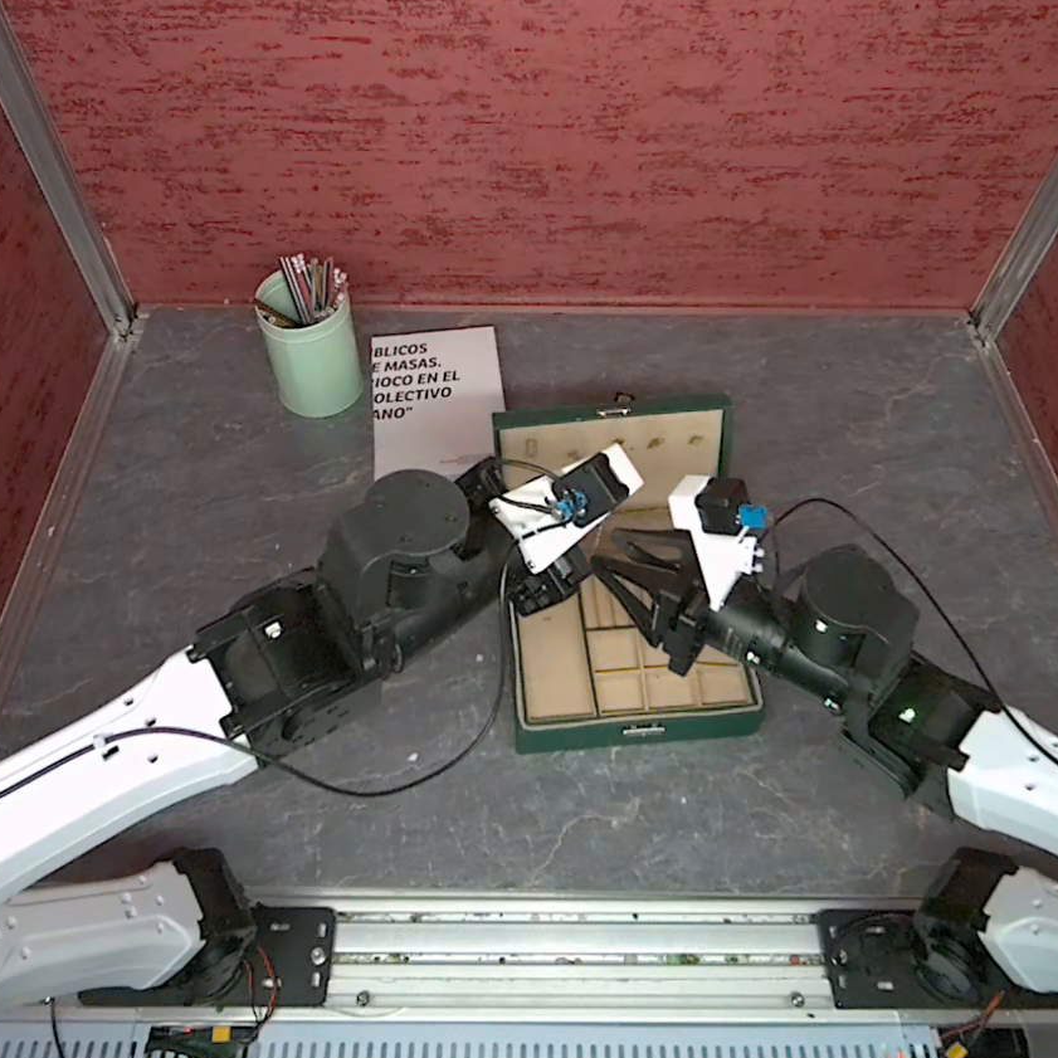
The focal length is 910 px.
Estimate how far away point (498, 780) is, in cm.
85.3
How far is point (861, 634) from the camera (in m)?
0.562
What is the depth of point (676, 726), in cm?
84.0
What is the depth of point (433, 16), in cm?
94.3
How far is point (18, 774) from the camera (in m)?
0.439
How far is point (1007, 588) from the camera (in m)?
0.980
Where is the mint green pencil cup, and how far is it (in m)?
(317, 369), 1.087 m
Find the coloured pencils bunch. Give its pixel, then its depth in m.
(312, 288), 1.063 m
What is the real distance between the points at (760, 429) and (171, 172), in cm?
78.0
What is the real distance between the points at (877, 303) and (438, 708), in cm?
82.4
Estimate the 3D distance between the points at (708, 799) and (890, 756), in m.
0.302
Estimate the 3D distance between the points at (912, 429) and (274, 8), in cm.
87.6
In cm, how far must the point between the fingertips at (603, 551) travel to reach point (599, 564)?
2.2
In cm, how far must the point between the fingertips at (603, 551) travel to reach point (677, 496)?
11.2
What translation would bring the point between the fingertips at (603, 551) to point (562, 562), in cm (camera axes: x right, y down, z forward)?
-4.0, -1.9, -15.5
